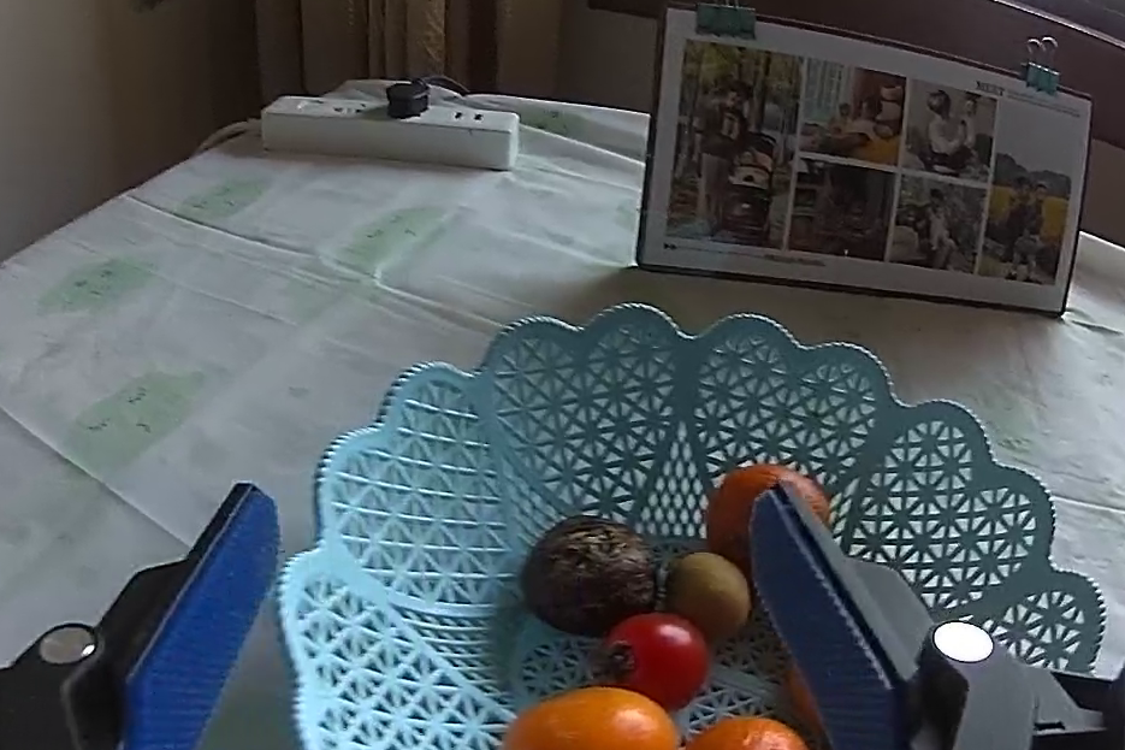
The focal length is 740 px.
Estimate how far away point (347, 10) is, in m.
0.781
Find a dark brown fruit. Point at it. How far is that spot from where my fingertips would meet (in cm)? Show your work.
Where the fingertips would meet: at (508, 495), depth ~ 13.1 cm
Dark brown fruit: at (586, 574), depth ~ 19.4 cm
Forward = object depth - fingertip depth = 19.4 - 13.1 = 6.3 cm
Right of the fingertips ~ 2.1 cm
Down from the fingertips ~ 4.0 cm
Distance = sqrt(forward**2 + right**2 + down**2) = sqrt(6.3**2 + 2.1**2 + 4.0**2) = 7.8 cm
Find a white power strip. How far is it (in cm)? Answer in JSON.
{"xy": [359, 129], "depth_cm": 49.9}
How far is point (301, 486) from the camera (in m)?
0.245
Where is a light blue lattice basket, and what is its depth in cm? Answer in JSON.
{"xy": [412, 639], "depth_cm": 17.7}
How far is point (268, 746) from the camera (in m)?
0.163
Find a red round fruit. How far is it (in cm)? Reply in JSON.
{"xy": [659, 656], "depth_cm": 16.8}
